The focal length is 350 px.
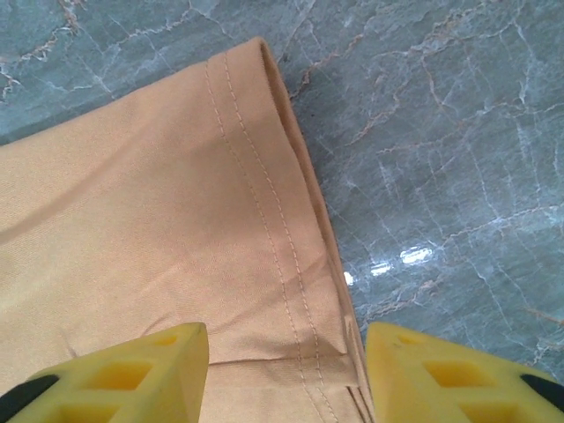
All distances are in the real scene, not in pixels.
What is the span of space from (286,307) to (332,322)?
0.02m

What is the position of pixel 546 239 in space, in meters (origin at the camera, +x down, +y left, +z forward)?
(0.011, -0.097, 0.127)

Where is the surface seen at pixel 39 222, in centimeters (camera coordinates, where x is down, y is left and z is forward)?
(0.5, 9.3, 12.8)

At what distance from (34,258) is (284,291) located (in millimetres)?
99

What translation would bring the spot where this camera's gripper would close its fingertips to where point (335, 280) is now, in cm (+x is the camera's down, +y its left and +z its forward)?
(-0.9, -1.8, 3.4)

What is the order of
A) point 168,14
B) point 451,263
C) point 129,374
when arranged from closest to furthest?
point 129,374
point 168,14
point 451,263

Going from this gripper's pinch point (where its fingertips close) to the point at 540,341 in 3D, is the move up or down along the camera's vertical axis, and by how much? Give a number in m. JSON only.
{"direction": "down", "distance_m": 0.019}

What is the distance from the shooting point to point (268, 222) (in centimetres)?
12.0

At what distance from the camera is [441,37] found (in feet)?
0.36

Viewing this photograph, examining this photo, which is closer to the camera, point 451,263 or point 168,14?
point 168,14

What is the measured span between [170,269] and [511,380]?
0.356 ft

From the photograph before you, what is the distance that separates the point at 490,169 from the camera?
12.0 centimetres

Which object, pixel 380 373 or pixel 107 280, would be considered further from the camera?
pixel 107 280

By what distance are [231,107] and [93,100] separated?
2.00 inches

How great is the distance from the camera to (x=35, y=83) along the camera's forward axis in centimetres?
11.7

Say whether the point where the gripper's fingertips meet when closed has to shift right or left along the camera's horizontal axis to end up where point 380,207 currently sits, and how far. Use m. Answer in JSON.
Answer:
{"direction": "right", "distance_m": 0.034}

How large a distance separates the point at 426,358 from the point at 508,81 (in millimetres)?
95

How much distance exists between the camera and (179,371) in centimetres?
7.1

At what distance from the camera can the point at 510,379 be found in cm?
6.2

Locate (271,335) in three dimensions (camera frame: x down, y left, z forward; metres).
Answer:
(0.047, 0.005, 0.127)

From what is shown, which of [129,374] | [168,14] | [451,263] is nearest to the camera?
[129,374]

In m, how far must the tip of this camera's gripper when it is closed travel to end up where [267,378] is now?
0.05

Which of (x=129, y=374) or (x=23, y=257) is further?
(x=23, y=257)

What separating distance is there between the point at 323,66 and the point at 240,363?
0.373 feet

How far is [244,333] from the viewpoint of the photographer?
0.427 feet

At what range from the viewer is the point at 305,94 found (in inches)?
4.55

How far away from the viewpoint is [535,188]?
122 millimetres
